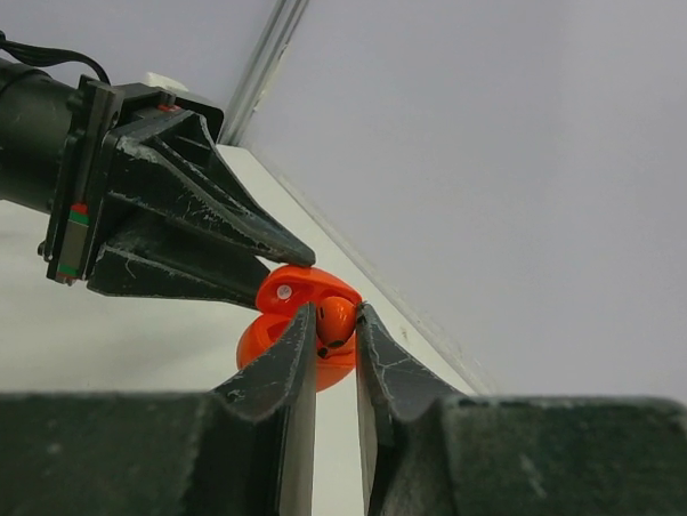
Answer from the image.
Which is at a greater distance from the camera, the point at (226,361) or the point at (112,386)? Tell me briefly. -> The point at (226,361), it's more distant.
Estimate depth: the point at (374,377). Round it. Tell me briefly. -> 9cm from the camera.
Am I right that the point at (183,444) is closer to the camera than the point at (112,55), or not? Return a boolean. -> true
How far away does the point at (612,227) sit from the point where this was shot? Round it. Tell me briefly. -> The camera is 49cm from the point at (612,227).
Along the viewing direction, how far away is the point at (172,359)? Round it. Tell me briefly. -> 37cm.
Estimate how far the point at (172,359) lies from the point at (612,227) in the physical scene. Round it. Tell me briefly. -> About 47cm, straight-line.
What's the as-the-crow-flies distance from the point at (183,444) to the point at (226,361)? Round it. Tell me briefly. -> That's roughly 39cm.
